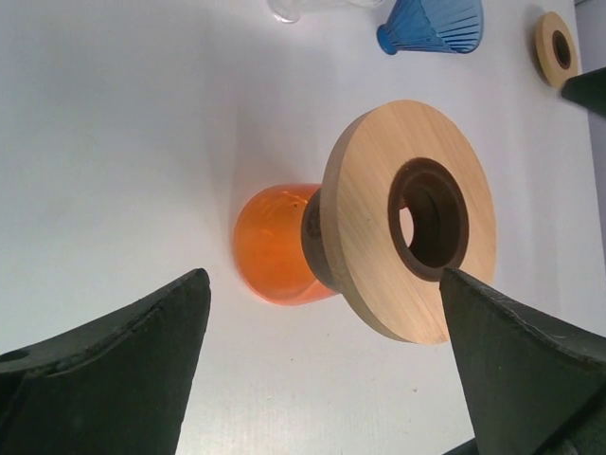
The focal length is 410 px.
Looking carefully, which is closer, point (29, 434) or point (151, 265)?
point (29, 434)

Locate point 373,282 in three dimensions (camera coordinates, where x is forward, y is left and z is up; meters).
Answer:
(0.169, -0.030, -0.023)

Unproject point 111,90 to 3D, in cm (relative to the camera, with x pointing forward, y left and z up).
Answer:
(25.5, 11.6, 8.3)

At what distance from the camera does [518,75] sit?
0.561 meters

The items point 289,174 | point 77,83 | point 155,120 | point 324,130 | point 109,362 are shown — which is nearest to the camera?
point 109,362

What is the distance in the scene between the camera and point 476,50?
1.650 feet

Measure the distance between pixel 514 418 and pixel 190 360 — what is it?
3.66 inches

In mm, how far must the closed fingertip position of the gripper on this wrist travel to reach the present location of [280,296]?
149

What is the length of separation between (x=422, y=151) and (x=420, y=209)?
3.4 cm

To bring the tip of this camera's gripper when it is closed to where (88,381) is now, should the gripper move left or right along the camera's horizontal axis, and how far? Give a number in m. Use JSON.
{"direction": "left", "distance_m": 0.048}

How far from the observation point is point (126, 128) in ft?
0.846

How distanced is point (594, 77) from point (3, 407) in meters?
0.332

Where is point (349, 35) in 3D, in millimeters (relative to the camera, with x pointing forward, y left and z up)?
(376, -44, 179)

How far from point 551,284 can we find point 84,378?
617 millimetres

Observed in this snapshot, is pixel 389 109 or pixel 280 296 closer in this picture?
pixel 389 109

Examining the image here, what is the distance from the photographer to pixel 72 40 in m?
0.246

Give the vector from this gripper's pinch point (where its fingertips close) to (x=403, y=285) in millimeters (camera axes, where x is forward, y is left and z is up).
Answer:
(30, -37, -8)

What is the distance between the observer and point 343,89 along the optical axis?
36.5 centimetres

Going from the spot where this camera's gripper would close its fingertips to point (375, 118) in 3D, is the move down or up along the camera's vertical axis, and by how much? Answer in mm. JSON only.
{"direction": "up", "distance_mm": 67}

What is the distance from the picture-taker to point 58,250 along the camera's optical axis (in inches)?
9.08

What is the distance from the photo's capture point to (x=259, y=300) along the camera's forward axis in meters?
0.295

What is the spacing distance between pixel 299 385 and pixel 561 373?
0.258 m

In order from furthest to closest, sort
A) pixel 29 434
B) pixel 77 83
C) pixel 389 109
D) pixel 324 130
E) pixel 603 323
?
pixel 603 323 → pixel 324 130 → pixel 77 83 → pixel 389 109 → pixel 29 434

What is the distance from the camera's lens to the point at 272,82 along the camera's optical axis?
32.2 cm

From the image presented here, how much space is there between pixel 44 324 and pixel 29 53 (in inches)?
5.85

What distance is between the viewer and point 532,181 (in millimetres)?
550
